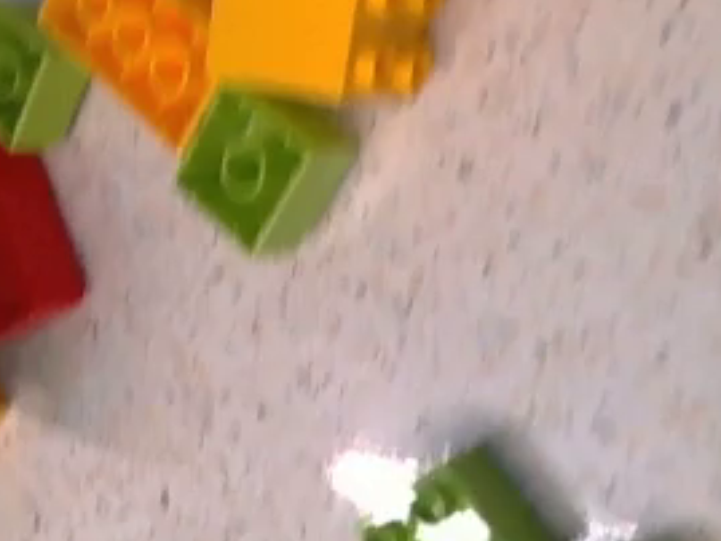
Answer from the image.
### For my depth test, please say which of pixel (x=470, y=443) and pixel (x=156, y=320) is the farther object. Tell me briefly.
I'd go with pixel (x=156, y=320).

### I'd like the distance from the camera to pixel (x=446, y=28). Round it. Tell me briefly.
It's about 0.25 meters away.

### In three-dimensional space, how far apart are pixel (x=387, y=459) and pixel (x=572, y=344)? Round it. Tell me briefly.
I'd say 0.06 meters.

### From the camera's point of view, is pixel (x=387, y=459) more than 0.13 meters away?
yes

